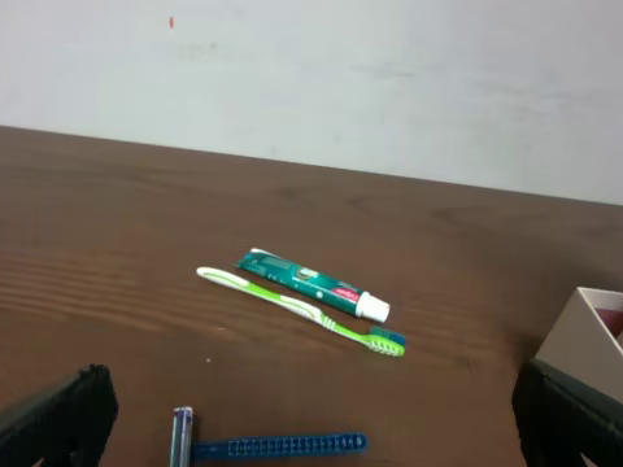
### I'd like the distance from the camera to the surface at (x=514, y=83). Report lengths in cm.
The distance between the lens and the surface at (x=514, y=83) is 54.6 centimetres.

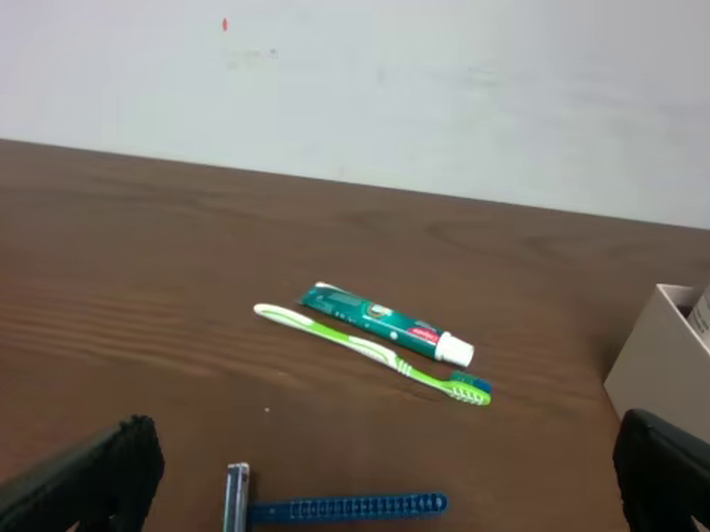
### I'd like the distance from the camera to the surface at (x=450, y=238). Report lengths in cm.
The distance between the lens and the surface at (x=450, y=238) is 51.5 centimetres.

